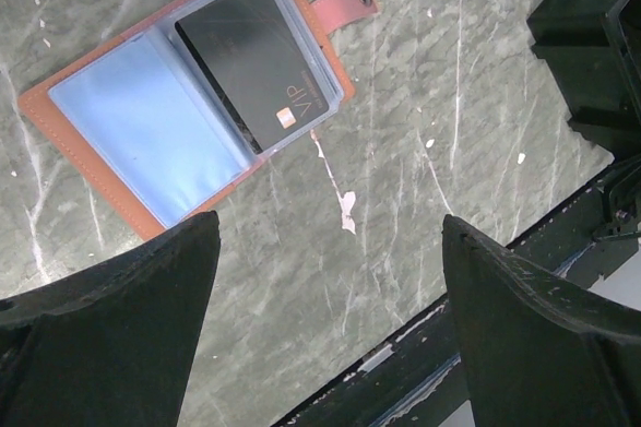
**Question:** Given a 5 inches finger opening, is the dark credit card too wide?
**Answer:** no

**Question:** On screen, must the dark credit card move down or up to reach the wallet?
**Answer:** down

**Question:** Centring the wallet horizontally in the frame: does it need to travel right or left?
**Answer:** right

